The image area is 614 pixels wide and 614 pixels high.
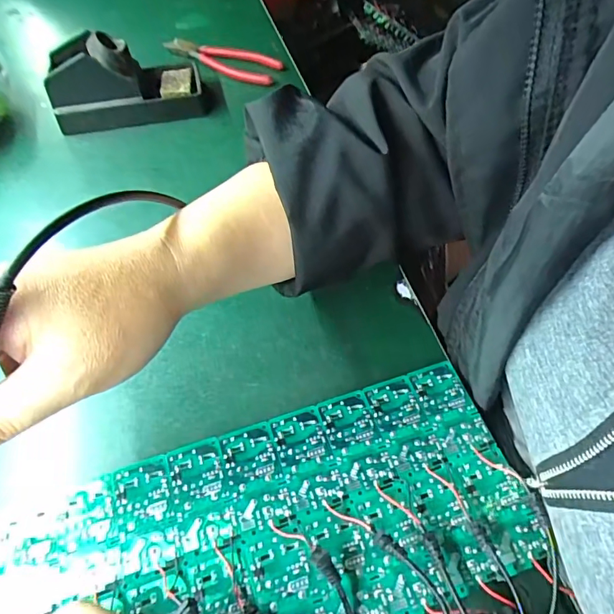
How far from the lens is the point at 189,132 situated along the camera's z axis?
503 millimetres

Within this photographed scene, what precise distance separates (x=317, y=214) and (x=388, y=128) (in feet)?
0.22

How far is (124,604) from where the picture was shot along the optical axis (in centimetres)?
25.0

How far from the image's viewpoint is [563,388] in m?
0.22

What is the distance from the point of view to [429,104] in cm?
26.7

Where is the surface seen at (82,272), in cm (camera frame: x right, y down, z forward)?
(-9.8, -1.5, 20.5)

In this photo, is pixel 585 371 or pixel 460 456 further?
pixel 460 456

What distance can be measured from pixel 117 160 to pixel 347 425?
0.37m

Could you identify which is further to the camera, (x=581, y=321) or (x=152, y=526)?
(x=152, y=526)

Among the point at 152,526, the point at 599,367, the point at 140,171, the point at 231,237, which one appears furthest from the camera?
the point at 140,171

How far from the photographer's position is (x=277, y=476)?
28.6 cm

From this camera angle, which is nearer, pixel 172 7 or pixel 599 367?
pixel 599 367

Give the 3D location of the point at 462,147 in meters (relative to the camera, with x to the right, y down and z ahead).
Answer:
(0.089, -0.090, 0.265)

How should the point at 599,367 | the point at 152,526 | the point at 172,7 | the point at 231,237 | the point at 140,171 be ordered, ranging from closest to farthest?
the point at 599,367, the point at 231,237, the point at 152,526, the point at 140,171, the point at 172,7

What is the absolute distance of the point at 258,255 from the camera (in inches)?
10.32

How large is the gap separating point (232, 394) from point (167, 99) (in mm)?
341

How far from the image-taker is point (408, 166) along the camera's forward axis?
0.28 meters

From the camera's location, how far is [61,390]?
19.9 cm

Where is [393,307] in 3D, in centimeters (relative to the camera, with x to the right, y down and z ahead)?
(7.0, 0.0, 37.8)

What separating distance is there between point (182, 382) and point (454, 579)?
0.21m

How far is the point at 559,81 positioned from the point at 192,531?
30.3 cm

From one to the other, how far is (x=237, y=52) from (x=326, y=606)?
0.59 metres

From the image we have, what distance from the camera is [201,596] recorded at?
9.94 inches
